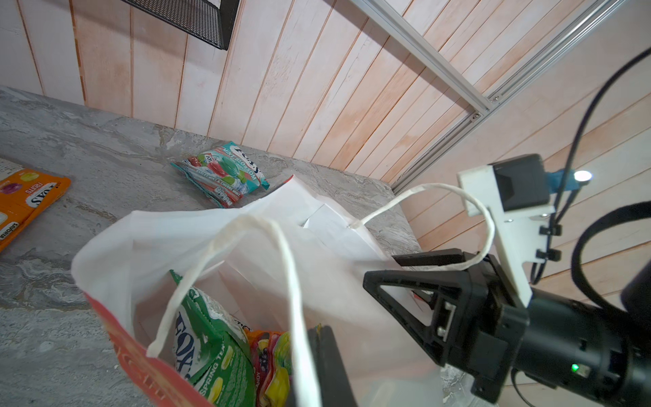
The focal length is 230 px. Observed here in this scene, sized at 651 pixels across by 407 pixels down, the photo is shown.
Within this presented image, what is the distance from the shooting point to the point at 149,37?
1.211 feet

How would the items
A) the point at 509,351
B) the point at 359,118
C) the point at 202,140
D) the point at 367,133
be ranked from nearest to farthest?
the point at 509,351
the point at 202,140
the point at 359,118
the point at 367,133

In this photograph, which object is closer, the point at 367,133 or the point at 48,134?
the point at 48,134

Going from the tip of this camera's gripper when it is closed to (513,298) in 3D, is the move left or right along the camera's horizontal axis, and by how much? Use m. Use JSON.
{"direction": "right", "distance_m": 0.125}

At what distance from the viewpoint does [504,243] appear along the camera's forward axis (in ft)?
0.498

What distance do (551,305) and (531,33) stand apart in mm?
711

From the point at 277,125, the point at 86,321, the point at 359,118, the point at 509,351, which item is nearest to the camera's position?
the point at 509,351

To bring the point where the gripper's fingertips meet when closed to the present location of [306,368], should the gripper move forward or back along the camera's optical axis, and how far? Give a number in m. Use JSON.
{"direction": "back", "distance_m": 0.023}

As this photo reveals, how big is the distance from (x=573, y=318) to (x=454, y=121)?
2.424ft

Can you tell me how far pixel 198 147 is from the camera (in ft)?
1.642

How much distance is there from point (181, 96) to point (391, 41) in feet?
1.467

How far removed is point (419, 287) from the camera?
0.181 meters

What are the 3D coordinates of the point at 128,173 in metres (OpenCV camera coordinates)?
(-0.328, -0.060, 0.392)

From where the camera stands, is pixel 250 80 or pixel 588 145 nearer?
pixel 250 80

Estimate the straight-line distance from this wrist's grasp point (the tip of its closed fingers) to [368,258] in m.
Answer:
0.143

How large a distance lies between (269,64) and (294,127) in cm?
15.4

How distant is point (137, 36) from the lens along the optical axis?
36.4 cm

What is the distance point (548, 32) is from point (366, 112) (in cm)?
47.3

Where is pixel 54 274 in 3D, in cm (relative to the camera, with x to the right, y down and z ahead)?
(-32.8, 7.4, 28.1)

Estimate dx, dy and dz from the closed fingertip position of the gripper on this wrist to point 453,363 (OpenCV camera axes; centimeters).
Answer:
(10.0, 5.4, 7.2)

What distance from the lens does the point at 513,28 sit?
0.536 meters

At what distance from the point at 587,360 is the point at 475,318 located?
0.063 metres

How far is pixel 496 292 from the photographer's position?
159mm

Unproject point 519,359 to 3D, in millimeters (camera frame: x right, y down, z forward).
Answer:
(139, 96, 157)

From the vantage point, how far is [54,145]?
0.356 m

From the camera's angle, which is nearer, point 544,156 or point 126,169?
point 126,169

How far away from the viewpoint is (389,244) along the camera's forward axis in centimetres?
69.1
